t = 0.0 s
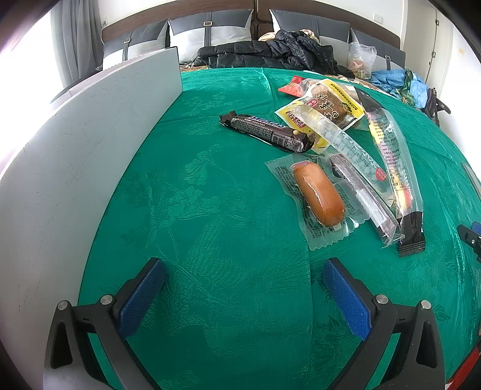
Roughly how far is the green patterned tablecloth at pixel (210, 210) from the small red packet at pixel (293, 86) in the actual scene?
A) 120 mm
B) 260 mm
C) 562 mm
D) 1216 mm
B)

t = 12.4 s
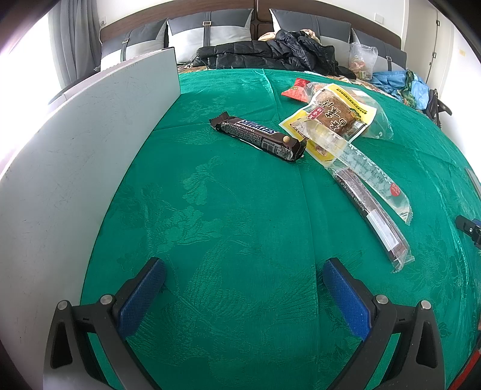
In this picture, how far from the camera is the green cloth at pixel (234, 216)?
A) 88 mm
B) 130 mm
B)

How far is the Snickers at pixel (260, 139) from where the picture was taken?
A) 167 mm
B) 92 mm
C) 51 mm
A)

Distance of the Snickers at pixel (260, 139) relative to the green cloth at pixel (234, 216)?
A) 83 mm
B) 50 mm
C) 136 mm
A)

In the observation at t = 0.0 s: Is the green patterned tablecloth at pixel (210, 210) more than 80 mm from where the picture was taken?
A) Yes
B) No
A)

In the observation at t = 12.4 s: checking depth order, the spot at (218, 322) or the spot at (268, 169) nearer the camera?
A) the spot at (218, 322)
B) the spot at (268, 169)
A)

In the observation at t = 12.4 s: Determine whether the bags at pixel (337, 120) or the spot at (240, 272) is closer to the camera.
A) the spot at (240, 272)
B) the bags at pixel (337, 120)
A)

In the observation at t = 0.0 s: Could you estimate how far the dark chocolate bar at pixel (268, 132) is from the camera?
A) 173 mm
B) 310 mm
A)

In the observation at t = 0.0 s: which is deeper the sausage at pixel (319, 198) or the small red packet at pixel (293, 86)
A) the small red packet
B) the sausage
A)

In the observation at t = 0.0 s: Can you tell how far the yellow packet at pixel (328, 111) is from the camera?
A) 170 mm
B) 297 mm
A)

